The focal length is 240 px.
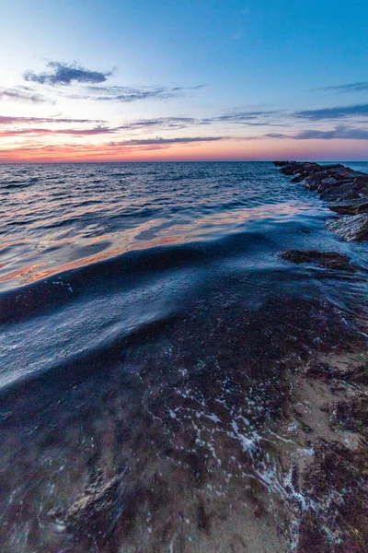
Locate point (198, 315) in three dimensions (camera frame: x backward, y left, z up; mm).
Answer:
(-5031, -293, -804)

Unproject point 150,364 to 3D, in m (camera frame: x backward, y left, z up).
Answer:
(-3.89, 0.53, -1.40)

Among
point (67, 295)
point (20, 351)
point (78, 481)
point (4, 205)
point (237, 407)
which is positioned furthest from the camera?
point (4, 205)

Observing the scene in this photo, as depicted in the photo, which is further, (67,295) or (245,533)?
(67,295)

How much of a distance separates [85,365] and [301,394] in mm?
3209

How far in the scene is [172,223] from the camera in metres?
12.9

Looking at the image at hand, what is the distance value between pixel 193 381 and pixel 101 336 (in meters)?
1.98

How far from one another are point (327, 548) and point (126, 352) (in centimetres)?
317

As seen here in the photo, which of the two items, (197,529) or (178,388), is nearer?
(197,529)

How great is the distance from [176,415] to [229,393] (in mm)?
784

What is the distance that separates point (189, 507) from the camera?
2256mm

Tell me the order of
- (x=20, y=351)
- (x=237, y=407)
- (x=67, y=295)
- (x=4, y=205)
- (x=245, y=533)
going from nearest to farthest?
(x=245, y=533) → (x=237, y=407) → (x=20, y=351) → (x=67, y=295) → (x=4, y=205)

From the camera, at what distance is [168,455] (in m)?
2.64

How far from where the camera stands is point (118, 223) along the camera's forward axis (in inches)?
514

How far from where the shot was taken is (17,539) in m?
2.12

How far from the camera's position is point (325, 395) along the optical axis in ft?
10.5

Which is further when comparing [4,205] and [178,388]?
[4,205]

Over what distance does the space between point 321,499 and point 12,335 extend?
5260 millimetres

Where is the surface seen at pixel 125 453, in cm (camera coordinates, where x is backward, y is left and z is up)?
(-266, 64, -193)

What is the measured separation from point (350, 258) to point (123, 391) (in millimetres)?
7900

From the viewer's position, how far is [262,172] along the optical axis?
201ft

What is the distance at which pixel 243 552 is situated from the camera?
6.50 feet

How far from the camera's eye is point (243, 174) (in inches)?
2179
